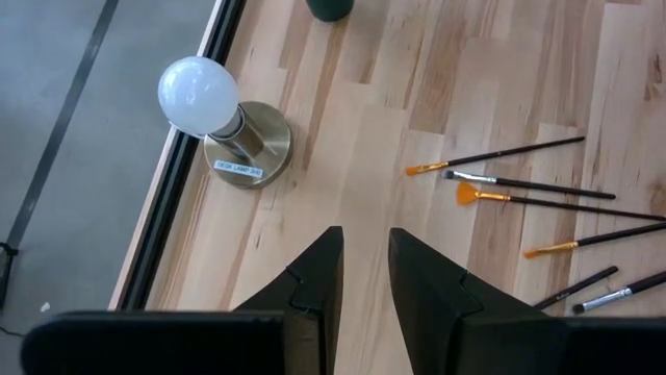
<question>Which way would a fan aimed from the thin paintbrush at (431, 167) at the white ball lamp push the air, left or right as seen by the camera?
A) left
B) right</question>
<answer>A</answer>
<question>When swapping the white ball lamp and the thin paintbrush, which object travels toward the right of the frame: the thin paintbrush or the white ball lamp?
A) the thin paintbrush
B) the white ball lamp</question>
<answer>B</answer>
